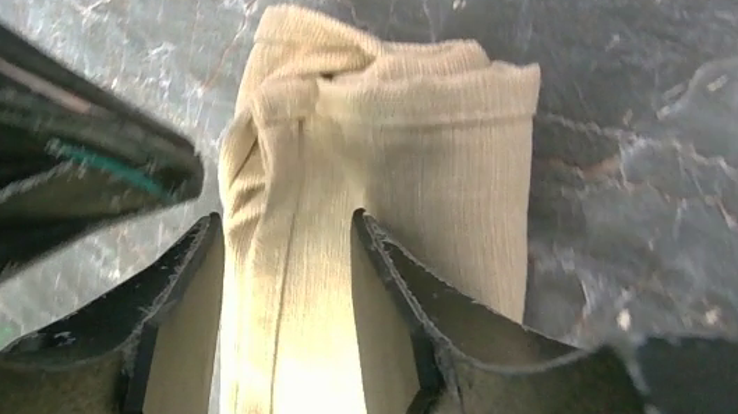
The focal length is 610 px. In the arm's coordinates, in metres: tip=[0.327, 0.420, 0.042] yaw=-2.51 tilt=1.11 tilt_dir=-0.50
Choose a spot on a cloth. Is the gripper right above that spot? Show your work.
Cloth: at (380, 126)
Spot straight below the gripper: (317, 225)
Gap right in the image ≈ 0.026 m
Gap up in the image ≈ 0.023 m
Image right, in the arm's axes = (cos(yaw), sin(yaw)) = (cos(-2.51), sin(-2.51)) = (-0.807, -0.590)
Image up, in the arm's axes = (-sin(yaw), cos(yaw)) = (0.590, -0.807)
Move = gap right × image right + gap up × image up = 0.026 × (-0.807, -0.590) + 0.023 × (0.590, -0.807) = (-0.007, -0.034) m
Goal = tip + move = (0.327, 0.420) + (-0.007, -0.034) = (0.320, 0.386) m
Length of the move = √((-0.007)² + (-0.034)²) = 0.035 m
Lined up (within 0.02 m)? 0.035 ≥ 0.02, so no
